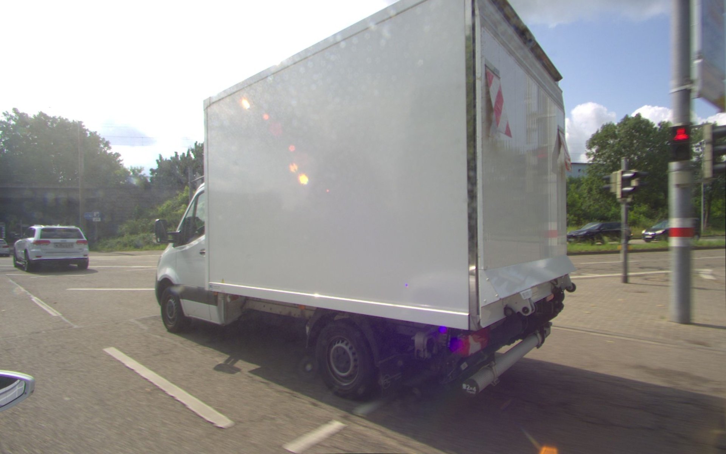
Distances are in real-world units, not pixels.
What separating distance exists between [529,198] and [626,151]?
144 ft

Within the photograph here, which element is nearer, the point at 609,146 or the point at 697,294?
the point at 697,294

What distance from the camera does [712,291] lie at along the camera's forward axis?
9907 millimetres

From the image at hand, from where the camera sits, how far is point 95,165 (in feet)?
230

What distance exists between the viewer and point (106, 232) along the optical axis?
3990 cm

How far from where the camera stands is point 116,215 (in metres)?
40.1

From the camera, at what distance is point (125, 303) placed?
28.2 ft

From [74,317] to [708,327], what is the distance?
11.4m

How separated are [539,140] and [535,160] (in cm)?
23

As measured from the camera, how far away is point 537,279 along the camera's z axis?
3.62 m

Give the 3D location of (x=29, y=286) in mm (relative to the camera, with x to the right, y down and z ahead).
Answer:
(-9898, 1496, 10990)

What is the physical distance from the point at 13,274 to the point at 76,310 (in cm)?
913

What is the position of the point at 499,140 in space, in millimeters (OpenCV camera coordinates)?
(1137, -749, 3111)

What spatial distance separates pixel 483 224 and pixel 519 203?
92 centimetres

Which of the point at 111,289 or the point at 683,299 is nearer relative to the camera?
the point at 683,299

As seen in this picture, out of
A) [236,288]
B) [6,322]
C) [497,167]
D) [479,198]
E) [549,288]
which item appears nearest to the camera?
[479,198]

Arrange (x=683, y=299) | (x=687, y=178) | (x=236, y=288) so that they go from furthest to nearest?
(x=683, y=299)
(x=687, y=178)
(x=236, y=288)

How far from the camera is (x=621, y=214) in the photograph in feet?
157

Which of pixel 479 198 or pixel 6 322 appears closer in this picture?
pixel 479 198

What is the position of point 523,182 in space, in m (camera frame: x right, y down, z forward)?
(1.55, -0.47, 3.59)

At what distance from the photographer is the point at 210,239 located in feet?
14.4

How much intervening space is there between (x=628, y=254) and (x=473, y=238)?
74.6 feet

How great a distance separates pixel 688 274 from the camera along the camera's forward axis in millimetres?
13526
